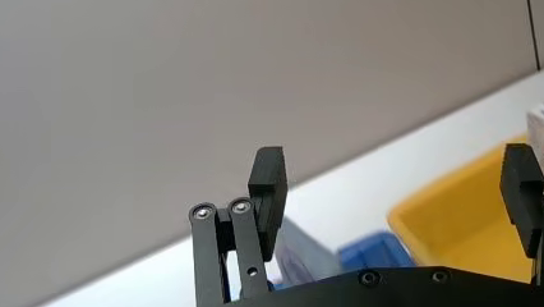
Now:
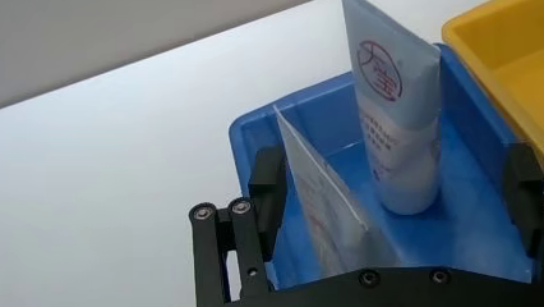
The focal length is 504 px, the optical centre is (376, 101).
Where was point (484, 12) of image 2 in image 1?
[427, 194]
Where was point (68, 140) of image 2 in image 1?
out of view
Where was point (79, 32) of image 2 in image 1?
[47, 253]
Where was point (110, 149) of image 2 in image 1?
out of view
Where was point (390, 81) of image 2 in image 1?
hidden
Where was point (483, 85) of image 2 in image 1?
hidden
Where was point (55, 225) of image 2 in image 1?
out of view
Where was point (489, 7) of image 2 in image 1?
[431, 188]
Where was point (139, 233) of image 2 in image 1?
out of view
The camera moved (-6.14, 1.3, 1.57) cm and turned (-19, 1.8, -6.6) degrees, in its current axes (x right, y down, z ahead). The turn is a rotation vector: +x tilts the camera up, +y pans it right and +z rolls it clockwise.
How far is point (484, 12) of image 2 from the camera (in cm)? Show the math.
In image 1: (427, 194)
Lens distortion: small
With the camera's turn undone = (427, 194) rotated by (19, -1.8, 6.6) degrees = (409, 30)
Disparity in x = 409 - 484 = -75 px
Pixels from centre = 409 - 376 = 33 px
Depth = (focal length · move right - pixels from centre · move ahead) / disparity = (504 · (-6.14) - 33 · 1.57) / (-75) = (-3094.56 - 51.81) / (-75) = -3146.37 / (-75) = 42.0 cm
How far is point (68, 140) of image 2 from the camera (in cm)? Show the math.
In image 1: out of view, so can't triangulate
Depth ≈ 46.2 cm
